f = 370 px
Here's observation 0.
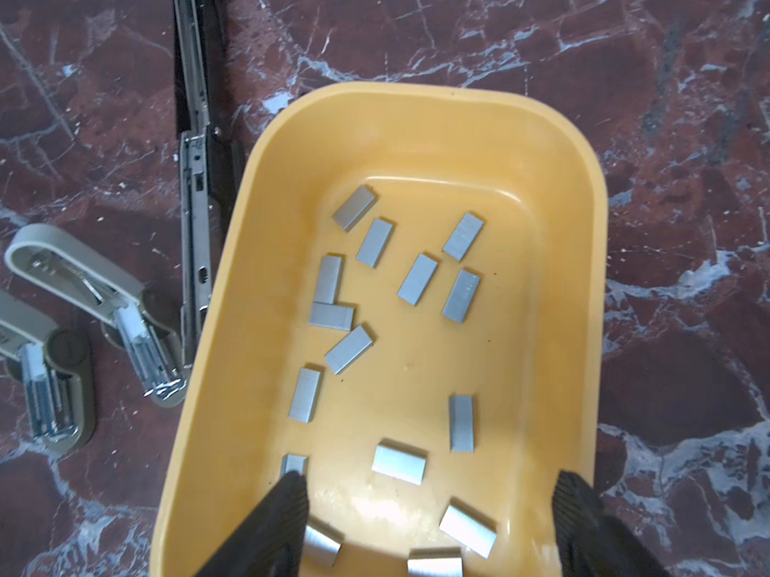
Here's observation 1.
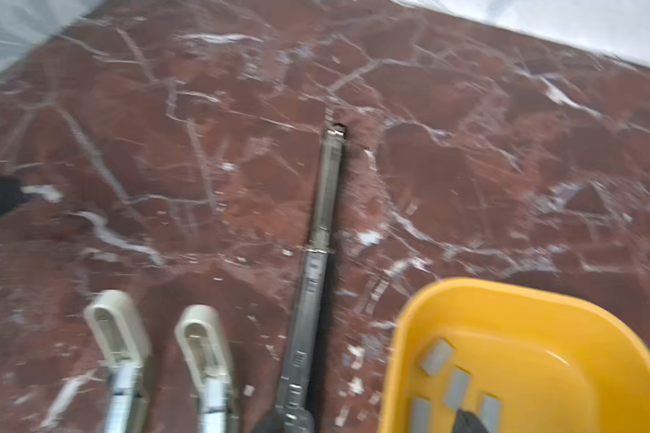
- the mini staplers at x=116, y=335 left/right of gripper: left
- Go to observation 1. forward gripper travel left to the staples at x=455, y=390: 13 cm
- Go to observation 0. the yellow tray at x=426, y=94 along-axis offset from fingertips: 13 cm
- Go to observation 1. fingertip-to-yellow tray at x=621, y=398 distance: 24 cm
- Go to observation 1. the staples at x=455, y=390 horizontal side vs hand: right
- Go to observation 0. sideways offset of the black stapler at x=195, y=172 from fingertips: left by 14 cm
